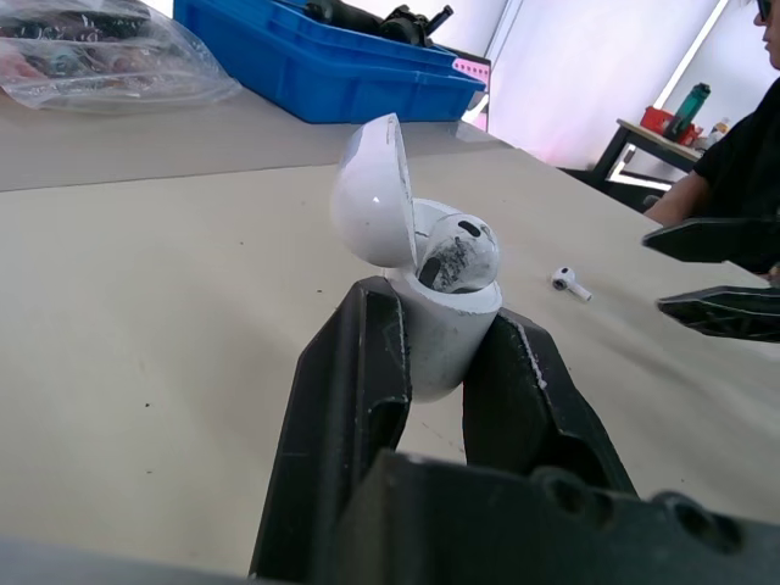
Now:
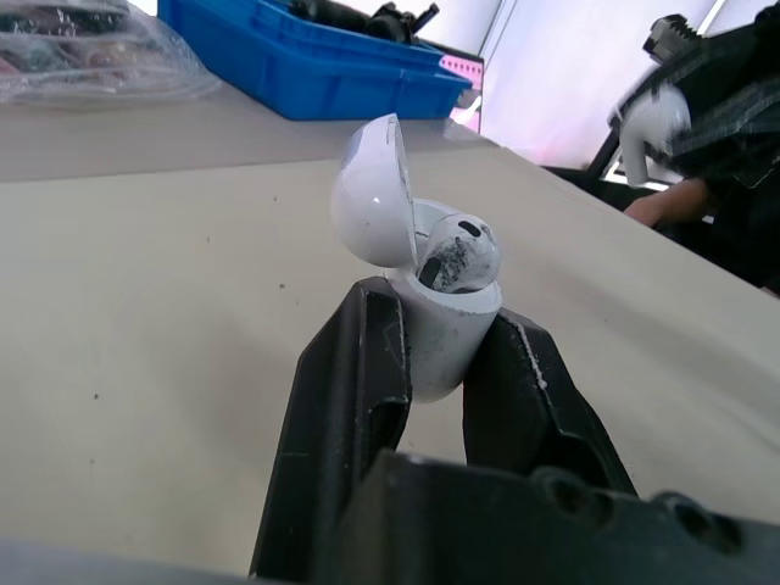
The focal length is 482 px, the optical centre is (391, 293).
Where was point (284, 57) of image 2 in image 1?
[303, 60]
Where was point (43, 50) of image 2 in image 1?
[69, 56]
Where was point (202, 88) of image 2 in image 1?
[223, 92]
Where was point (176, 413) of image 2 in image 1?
[225, 419]
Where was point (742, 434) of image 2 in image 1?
[777, 435]
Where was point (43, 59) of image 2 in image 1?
[69, 64]
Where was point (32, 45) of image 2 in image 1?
[58, 51]
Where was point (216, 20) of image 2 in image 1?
[234, 24]
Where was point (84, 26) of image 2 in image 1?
[108, 31]
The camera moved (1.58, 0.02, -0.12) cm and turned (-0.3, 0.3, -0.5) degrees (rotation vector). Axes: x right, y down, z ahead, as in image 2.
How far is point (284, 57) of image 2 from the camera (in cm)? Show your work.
Match in image 1: (303, 60)
Lens distortion: small
With the camera's turn undone = (303, 60) rotated by (0.3, -0.3, 0.5) degrees = (302, 56)
Disparity in x = 302 − 284 = 18 px
Pixels from centre = 302 − 391 = -89 px
Depth = (focal length × move right − pixels from centre × move ahead) / disparity = (482 × 1.58 − (-89) × (-0.12)) / 18 = (761.56 − 10.68) / 18 = 750.88 / 18 = 41.7 cm
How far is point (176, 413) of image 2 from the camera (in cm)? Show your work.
Match in image 1: (225, 419)
Lens distortion: small
With the camera's turn undone = (225, 419) rotated by (0.3, -0.3, 0.5) degrees = (221, 415)
Disparity in x = 221 − 176 = 45 px
Pixels from centre = 221 − 391 = -170 px
Depth = (focal length × move right − pixels from centre × move ahead) / disparity = (482 × 1.58 − (-170) × (-0.12)) / 45 = (761.56 − 20.4) / 45 = 741.16 / 45 = 16.5 cm
